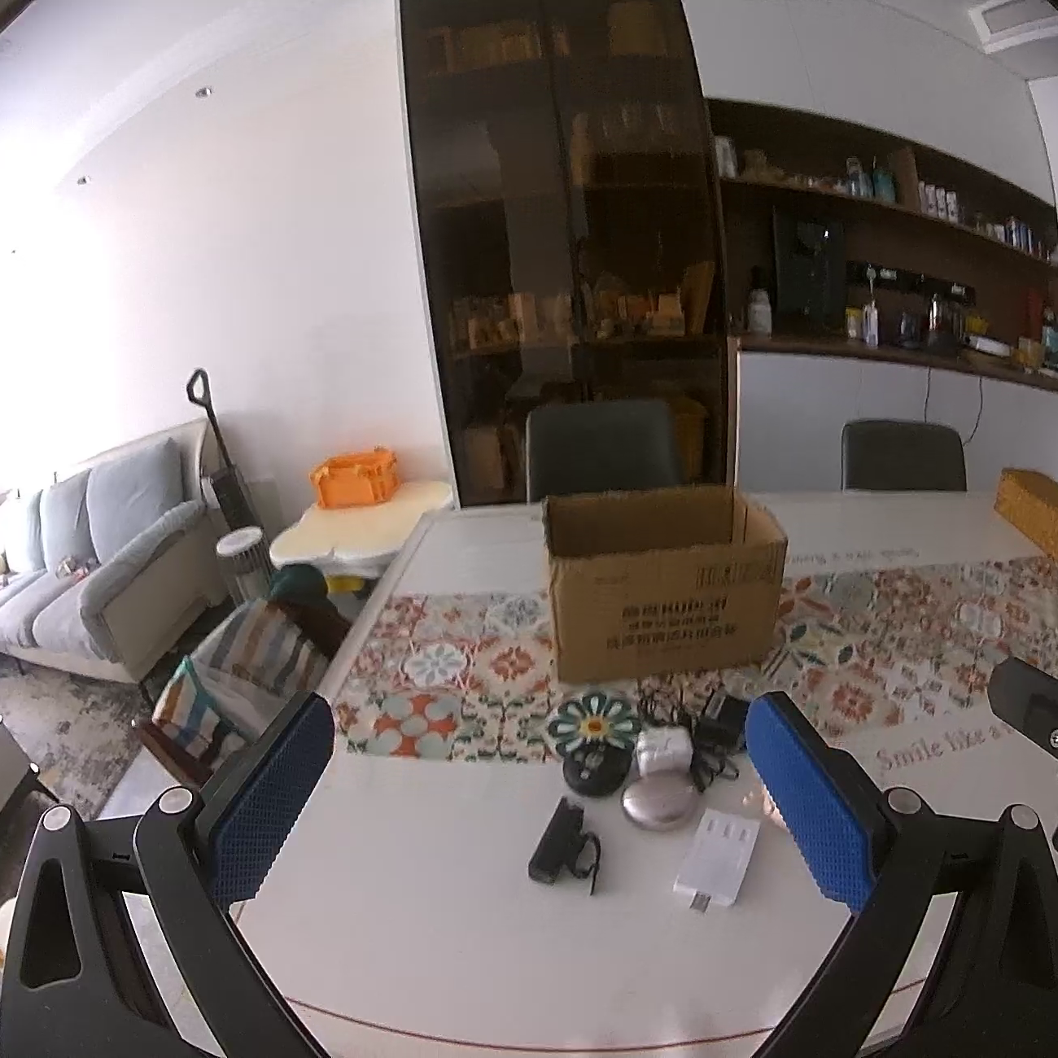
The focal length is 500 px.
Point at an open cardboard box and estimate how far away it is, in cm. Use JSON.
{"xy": [664, 587], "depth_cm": 45.0}
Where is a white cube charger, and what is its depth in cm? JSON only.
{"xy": [662, 749], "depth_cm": 37.7}
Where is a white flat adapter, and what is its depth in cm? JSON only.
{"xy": [714, 855], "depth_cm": 30.8}
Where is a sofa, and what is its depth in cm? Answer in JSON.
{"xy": [136, 509], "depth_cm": 172.3}
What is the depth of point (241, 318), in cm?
163.1
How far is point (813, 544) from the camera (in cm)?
71.6
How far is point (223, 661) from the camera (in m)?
0.512
